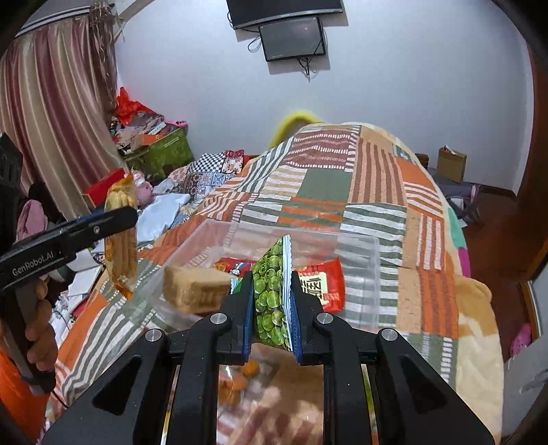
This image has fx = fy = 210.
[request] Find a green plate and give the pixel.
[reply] I don't see a green plate.
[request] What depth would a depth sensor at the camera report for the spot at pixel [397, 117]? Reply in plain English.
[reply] The spot at pixel [397, 117] sits about 110.9 cm away.
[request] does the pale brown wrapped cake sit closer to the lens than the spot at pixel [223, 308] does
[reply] No.
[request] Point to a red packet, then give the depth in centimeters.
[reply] [326, 283], 24.0 cm
